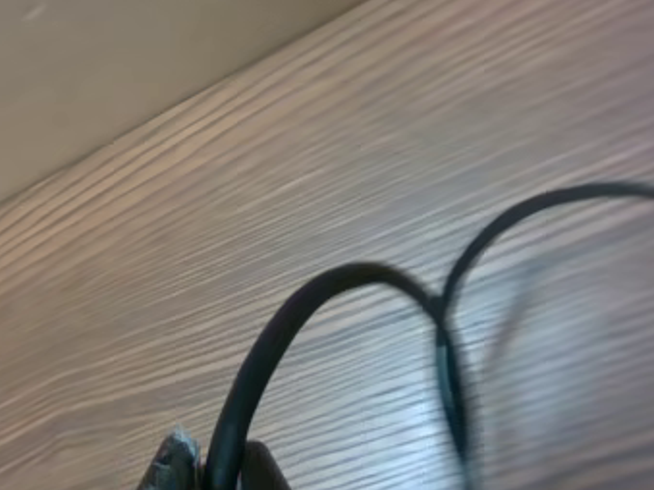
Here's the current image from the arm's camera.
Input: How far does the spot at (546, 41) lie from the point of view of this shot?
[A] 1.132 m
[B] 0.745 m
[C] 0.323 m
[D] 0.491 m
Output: C
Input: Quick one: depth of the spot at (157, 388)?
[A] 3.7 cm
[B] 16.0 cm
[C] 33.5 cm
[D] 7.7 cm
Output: C
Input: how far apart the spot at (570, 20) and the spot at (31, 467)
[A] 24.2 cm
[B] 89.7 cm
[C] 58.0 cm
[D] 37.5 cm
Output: D
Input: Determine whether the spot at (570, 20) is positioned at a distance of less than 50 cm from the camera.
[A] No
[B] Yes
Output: B
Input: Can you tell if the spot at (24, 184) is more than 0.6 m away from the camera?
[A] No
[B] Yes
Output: A
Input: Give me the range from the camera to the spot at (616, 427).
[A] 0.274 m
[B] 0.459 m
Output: A
